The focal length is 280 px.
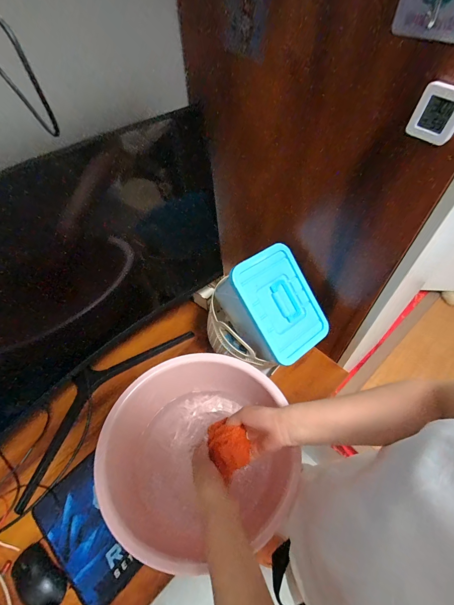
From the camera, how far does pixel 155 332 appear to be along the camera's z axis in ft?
2.568

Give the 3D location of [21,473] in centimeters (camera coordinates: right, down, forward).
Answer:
(-44.2, 37.3, 57.6)

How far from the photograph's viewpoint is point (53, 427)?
631 millimetres

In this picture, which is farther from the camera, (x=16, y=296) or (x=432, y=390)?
(x=16, y=296)

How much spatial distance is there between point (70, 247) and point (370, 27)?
63.8 cm

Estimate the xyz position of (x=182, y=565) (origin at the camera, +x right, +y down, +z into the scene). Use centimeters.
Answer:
(-6.5, 38.4, 36.8)

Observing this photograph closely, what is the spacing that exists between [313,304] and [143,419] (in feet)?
1.390

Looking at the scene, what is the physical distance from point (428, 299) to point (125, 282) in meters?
1.276

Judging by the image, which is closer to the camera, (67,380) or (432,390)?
(432,390)

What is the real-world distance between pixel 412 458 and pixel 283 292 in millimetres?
378

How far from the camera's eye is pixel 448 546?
0.169 m

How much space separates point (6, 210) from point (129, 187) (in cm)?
25.0

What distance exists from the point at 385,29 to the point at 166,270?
0.563m

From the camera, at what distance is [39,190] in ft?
1.970

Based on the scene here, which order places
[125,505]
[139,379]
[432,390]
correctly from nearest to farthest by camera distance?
1. [432,390]
2. [125,505]
3. [139,379]

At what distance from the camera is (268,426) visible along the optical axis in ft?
1.330

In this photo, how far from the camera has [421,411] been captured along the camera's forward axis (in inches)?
13.33

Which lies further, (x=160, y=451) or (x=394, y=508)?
(x=160, y=451)

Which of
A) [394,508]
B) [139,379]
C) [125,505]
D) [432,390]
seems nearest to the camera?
[394,508]

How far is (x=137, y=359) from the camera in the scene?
29.35 inches

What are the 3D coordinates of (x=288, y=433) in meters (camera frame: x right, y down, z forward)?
(0.091, 0.197, 0.392)

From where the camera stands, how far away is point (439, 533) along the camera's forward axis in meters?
0.178

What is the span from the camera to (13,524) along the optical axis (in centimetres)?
51.4
